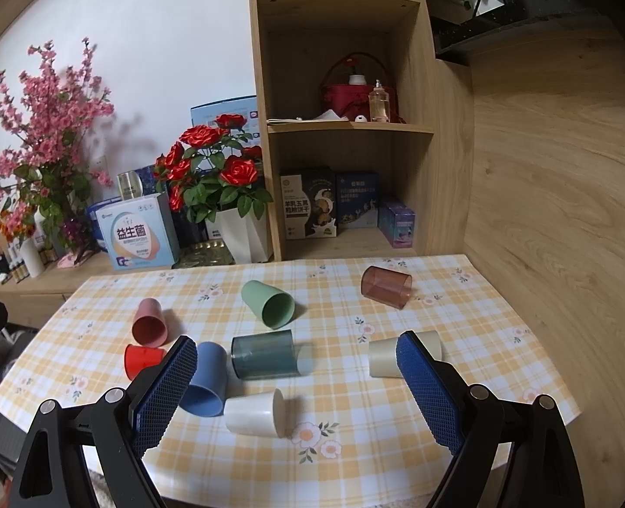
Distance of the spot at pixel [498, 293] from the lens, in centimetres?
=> 53.6 cm
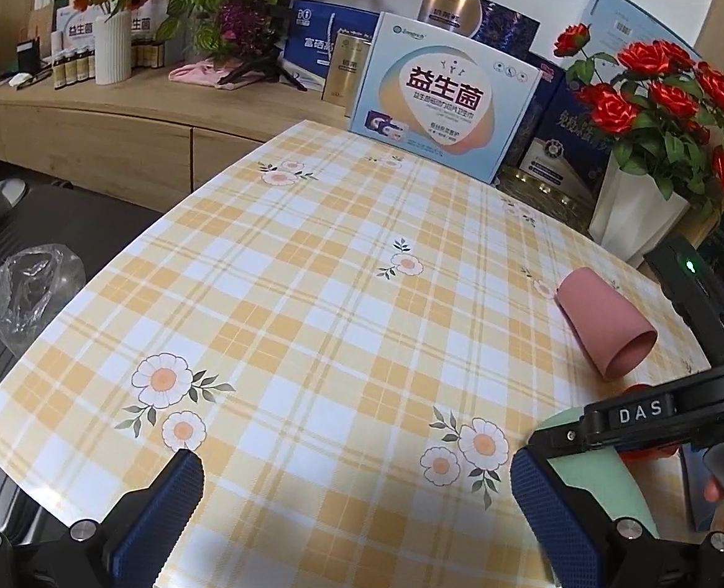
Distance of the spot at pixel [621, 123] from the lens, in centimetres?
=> 41.0 cm
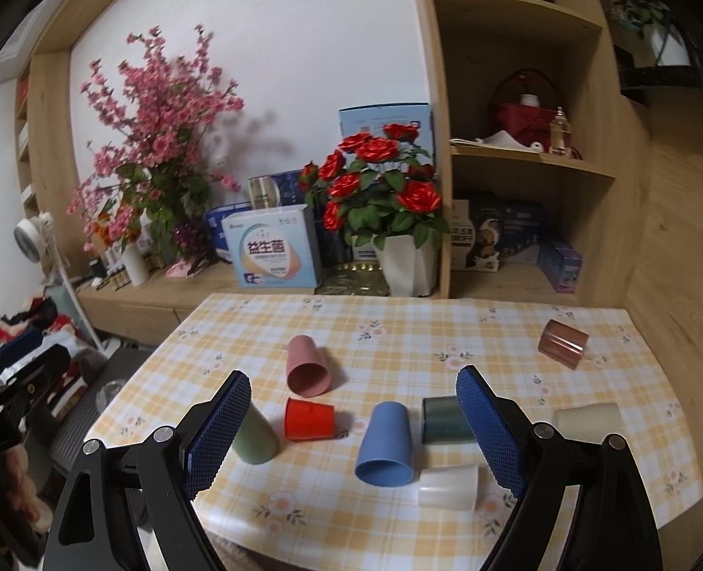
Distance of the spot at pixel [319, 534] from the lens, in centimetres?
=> 24.8 cm
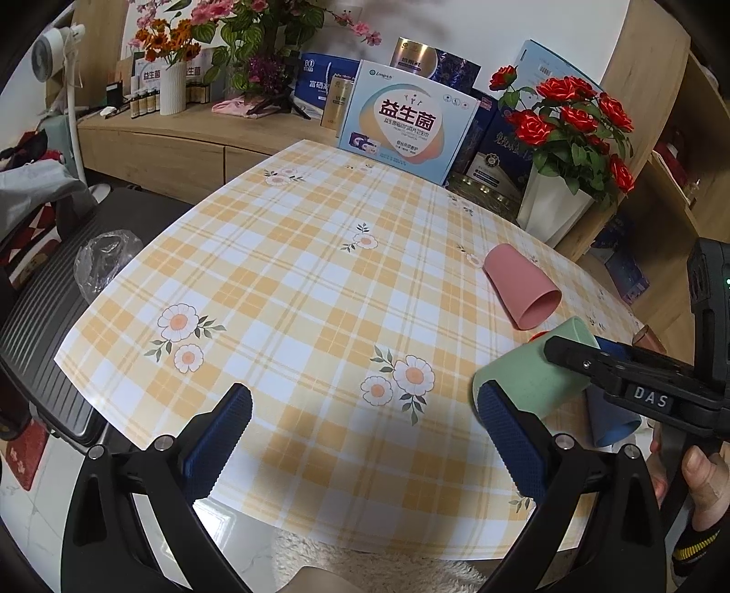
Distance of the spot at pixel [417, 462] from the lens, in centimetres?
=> 18.9 cm
